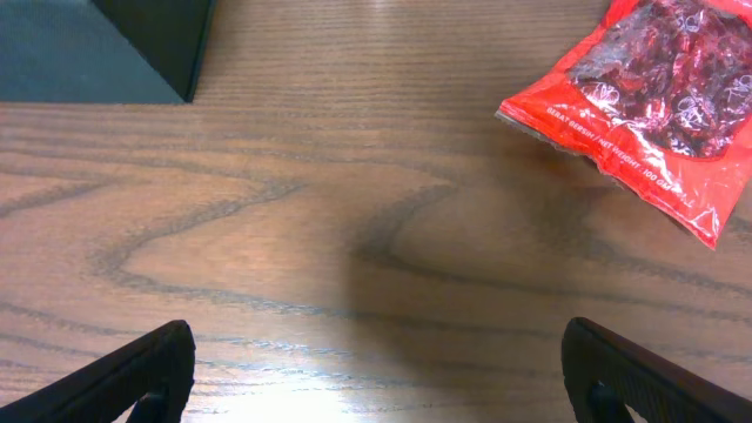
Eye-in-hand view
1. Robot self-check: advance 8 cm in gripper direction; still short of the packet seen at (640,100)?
yep
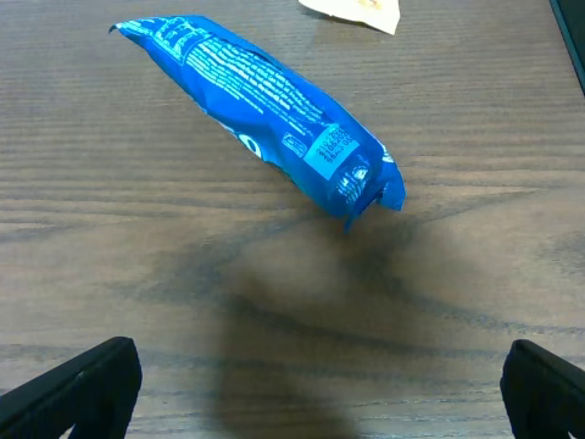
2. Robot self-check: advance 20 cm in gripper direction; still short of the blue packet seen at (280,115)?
nope
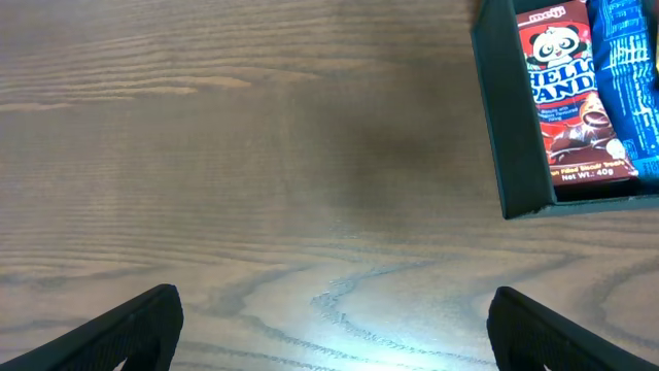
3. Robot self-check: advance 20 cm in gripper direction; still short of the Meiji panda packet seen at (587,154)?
nope
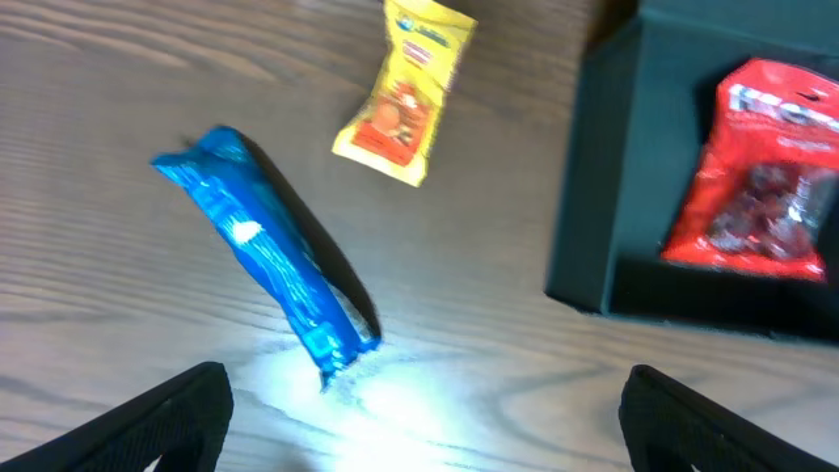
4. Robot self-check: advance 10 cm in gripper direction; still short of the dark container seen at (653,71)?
yep
